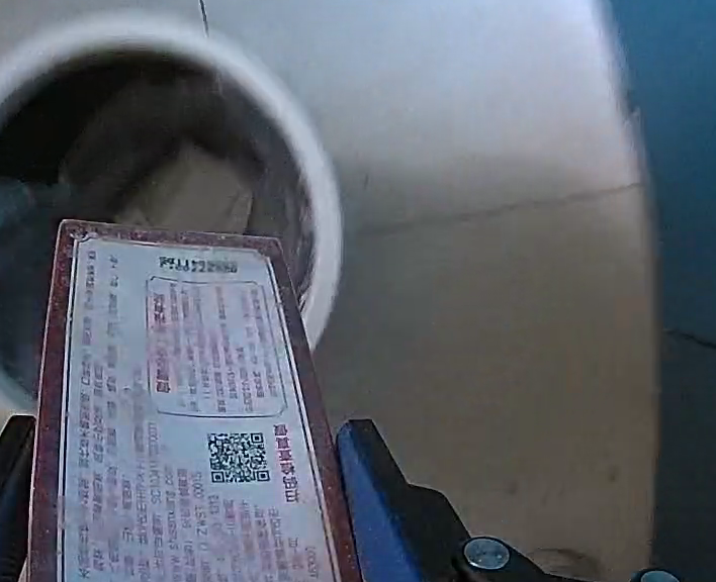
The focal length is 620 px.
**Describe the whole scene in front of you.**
Your gripper is holding a dark red box with a pale printed label, which carries Chinese text and a QR code. Beyond it is a round container with a white rim and a dark interior, with something light brown inside. It stands on a pale, tile-like surface with thin dark lines, and there is a dark bluish area along the right side.

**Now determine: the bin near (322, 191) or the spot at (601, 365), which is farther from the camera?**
the spot at (601, 365)

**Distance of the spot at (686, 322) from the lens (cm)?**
approx. 48.1 cm

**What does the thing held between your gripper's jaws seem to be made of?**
It looks like printed cardboard.

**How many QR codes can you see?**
One.

